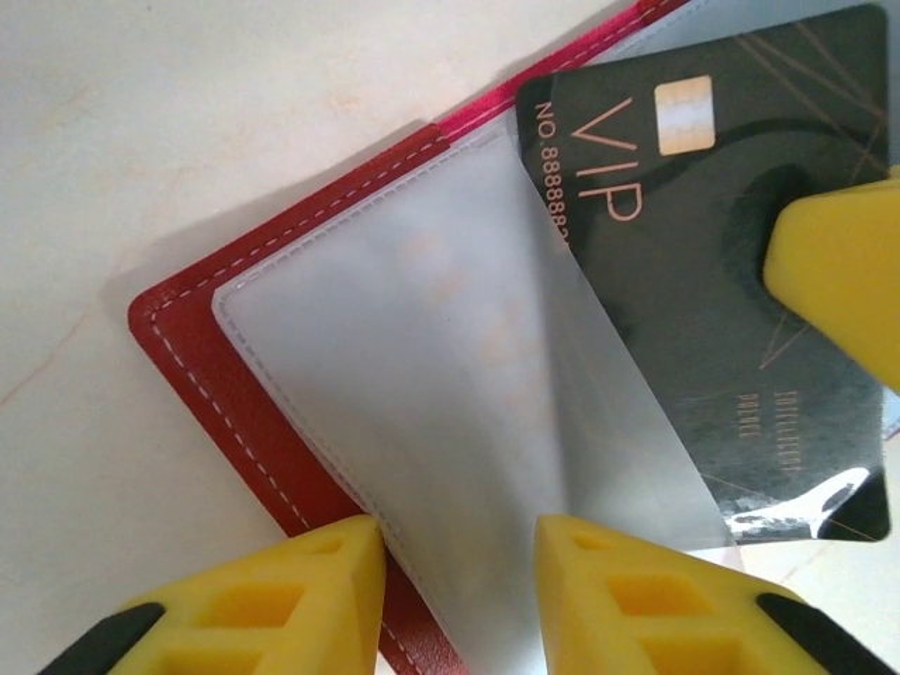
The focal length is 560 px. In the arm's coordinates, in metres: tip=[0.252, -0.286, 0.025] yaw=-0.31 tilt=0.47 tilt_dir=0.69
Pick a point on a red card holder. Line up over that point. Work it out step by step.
Red card holder: at (176, 359)
Going straight down, the gripper lands at: (454, 534)
Offset right in the image ~ -0.044 m
Offset up in the image ~ 0.032 m
Image right, in the arm's axes = (cos(yaw), sin(yaw)) = (cos(-0.31), sin(-0.31)) = (0.952, -0.305)
Image up, in the arm's axes = (-sin(yaw), cos(yaw)) = (0.305, 0.952)
Move = offset right * image right + offset up * image up = -0.044 * (0.952, -0.305) + 0.032 * (0.305, 0.952) = (-0.032, 0.044) m
Goal = tip + move = (0.252, -0.286) + (-0.032, 0.044) = (0.220, -0.242) m
Distance to move = sqrt((-0.032)**2 + 0.044**2) = 0.054 m
Lined up to begin with (within 0.02 m)? 0.054 >= 0.02, so no
